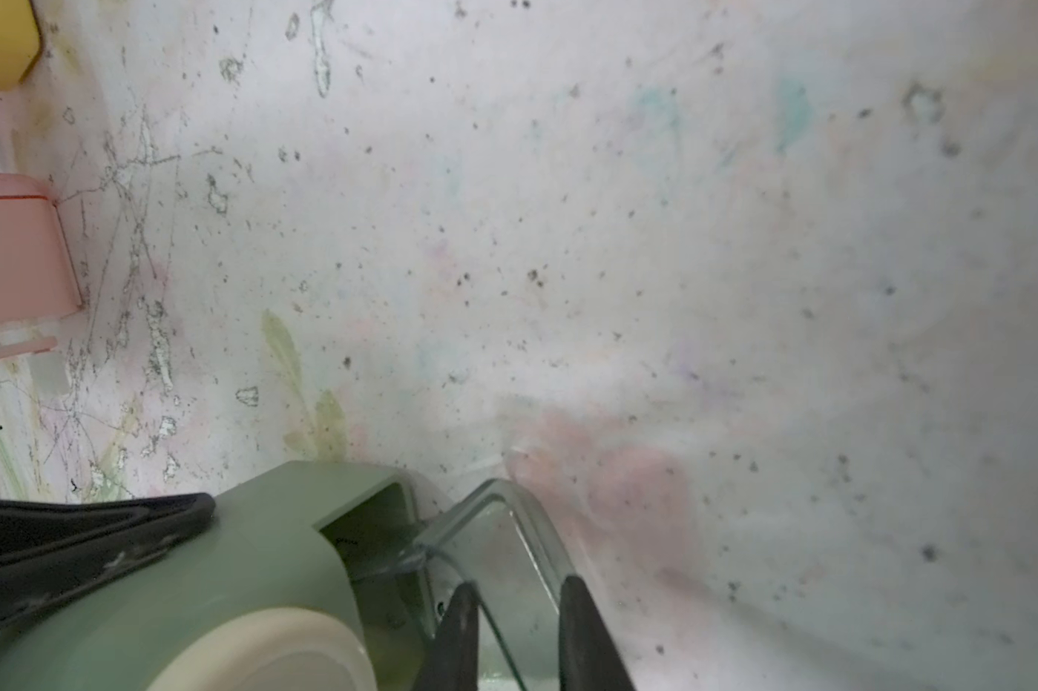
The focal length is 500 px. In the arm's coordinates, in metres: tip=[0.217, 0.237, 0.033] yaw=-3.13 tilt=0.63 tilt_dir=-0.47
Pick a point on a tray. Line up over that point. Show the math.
Tray: pixel (498, 531)
Going straight down, the gripper lands at: (566, 549)
Error right in the image ≈ -0.018 m
Error up in the image ≈ -0.001 m
Image right, in the arm's axes = (cos(yaw), sin(yaw)) = (cos(-3.13), sin(-3.13)) = (-1.000, -0.012)
Image up, in the arm's axes = (-sin(yaw), cos(yaw)) = (0.012, -1.000)
Move = error right × image right + error up × image up = -0.018 × (-1.000, -0.012) + (-0.001) × (0.012, -1.000) = (0.018, 0.001) m
Goal = tip + move = (0.217, 0.237) + (0.018, 0.001) = (0.235, 0.238) m
Distance to move = √(0.018² + 0.001²) = 0.018 m
Lined up before the move (within 0.02 m)? 0.018 < 0.02, so yes
